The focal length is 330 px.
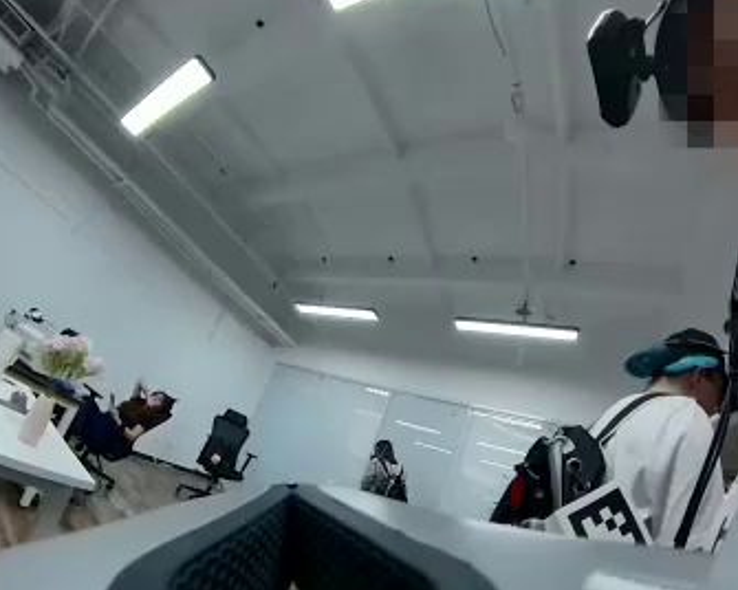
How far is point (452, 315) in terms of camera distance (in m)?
5.108

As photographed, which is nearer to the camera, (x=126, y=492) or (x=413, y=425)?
(x=126, y=492)

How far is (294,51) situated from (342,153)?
1135mm

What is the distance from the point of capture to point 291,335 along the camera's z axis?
599.8 cm

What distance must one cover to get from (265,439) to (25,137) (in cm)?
528.6

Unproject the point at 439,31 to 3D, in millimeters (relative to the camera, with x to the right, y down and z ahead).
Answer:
(590, -1930, 2182)

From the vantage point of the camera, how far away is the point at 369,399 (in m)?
4.764

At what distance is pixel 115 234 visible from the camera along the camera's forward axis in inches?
132.11

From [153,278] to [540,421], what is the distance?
5.325 m

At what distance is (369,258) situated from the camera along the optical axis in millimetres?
4772

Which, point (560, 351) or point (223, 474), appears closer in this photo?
point (223, 474)

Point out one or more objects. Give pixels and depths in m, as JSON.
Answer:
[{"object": "vase", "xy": [40, 417], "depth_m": 0.512}]

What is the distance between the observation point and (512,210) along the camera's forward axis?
3399 millimetres

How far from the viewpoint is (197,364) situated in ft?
14.539

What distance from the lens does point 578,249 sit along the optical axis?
3493 mm

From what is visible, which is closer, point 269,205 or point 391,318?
point 269,205

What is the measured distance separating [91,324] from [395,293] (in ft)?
13.673

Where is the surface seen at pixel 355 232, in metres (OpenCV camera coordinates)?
(-0.162, -0.831, 4.403)
